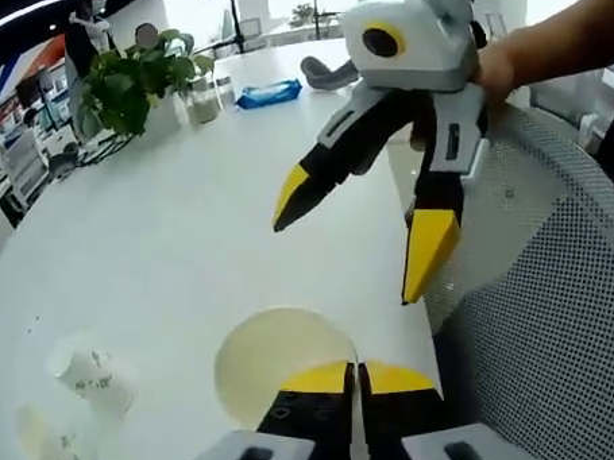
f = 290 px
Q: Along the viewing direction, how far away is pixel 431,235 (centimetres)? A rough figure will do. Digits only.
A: 13
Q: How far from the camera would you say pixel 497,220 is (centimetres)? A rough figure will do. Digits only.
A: 24
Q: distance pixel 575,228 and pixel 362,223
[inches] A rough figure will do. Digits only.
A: 9
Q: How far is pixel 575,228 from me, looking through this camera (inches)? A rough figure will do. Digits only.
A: 6
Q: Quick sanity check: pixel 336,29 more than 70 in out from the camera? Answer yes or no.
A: yes
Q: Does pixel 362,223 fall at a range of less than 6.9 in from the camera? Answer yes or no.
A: no
